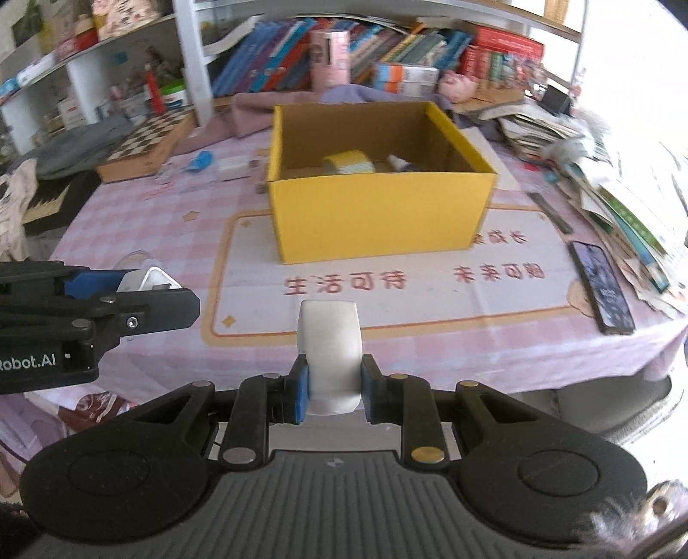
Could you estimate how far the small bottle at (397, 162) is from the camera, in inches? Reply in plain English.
In this image, the depth of the small bottle at (397, 162) is roughly 18.5 in.
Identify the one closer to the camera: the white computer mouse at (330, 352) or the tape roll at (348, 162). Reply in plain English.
Between the white computer mouse at (330, 352) and the tape roll at (348, 162), the one more in the foreground is the white computer mouse.
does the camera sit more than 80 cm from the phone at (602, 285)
nope
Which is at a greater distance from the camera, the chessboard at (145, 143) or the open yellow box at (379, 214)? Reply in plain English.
Comparing the open yellow box at (379, 214) and the chessboard at (145, 143), the more distant object is the chessboard.
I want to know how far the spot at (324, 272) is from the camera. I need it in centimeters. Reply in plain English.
The camera sees the spot at (324, 272) at a depth of 37.0 cm.
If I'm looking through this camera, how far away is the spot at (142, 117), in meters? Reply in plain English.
Along the camera's viewing axis, the spot at (142, 117) is 0.720 m out.
